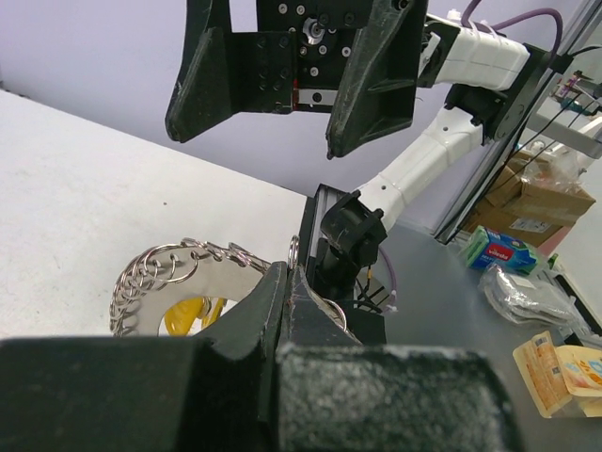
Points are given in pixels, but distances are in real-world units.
- Between point <186, 273> and point <21, 109>, what's the distance? Round it. Tell me briefly.
- Straight-line distance, point <186, 273> to point <21, 109>: 31 inches.
- Does point <186, 273> appear deeper in the image than point <132, 138>?
- no
- Is the camera closer to point <172, 86> than to point <89, 400>?
- no
- what depth is point <495, 104> at
Round it. Tell me briefly.
- The z-distance from the camera to point <495, 104> is 19 inches.
- How far is point <21, 109> from me, looking through this camera? Round it. Tell me briefly.
- The z-distance from the camera to point <21, 109> is 28 inches.
- Is distance camera to point <195, 105> smaller than 3.3 inches?
- no
- In the actual world, point <495, 104> is how far from point <132, 138>? Round it. Tell me briefly.
- The distance separating point <495, 104> and point <132, 138> is roughly 26 inches.
- Please determine how far apart point <195, 105> and point <89, 400> are. Round it. Tell me briefly.
- As the crow flies, point <195, 105> to point <89, 400> is 7 inches.
